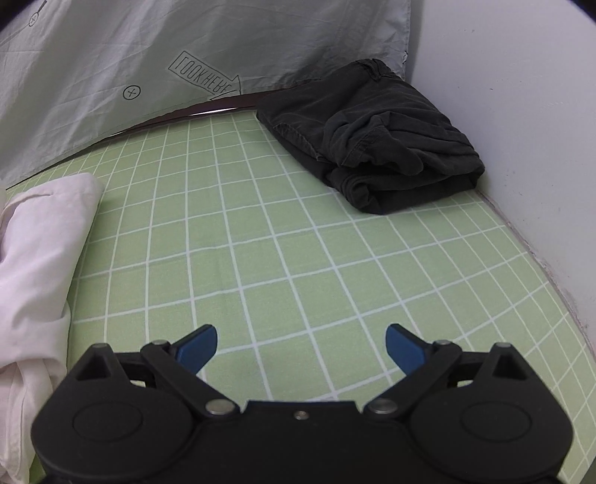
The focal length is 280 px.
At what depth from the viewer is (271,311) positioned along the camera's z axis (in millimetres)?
195

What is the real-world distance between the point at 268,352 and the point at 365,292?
8.8 centimetres

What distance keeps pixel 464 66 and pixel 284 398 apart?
0.447m

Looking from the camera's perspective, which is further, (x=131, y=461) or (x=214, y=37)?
(x=214, y=37)

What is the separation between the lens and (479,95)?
0.272m

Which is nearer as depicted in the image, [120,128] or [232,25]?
[232,25]

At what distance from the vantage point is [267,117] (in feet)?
1.130

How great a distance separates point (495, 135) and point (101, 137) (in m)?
0.606

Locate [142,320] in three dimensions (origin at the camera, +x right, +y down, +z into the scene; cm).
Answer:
(-12.1, 4.6, 18.1)

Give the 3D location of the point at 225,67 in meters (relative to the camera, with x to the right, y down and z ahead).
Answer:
(-0.124, -0.303, 0.350)

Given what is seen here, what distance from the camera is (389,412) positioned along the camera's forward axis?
53 mm

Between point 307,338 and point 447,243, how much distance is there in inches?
6.83

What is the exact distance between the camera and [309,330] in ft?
0.616

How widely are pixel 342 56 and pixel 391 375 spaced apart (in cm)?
50.1

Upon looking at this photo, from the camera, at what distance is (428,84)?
354mm

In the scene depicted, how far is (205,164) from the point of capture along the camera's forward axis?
12.61 inches

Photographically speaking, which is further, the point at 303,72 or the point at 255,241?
the point at 303,72

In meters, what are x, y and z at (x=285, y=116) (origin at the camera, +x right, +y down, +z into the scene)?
(-0.023, -0.184, 0.324)

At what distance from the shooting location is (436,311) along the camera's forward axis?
20.2 cm

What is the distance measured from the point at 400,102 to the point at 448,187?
0.400 ft

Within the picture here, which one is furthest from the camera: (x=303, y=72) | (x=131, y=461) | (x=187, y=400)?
(x=303, y=72)

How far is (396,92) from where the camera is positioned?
310 millimetres

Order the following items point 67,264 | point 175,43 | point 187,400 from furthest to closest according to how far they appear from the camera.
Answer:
point 175,43 → point 67,264 → point 187,400
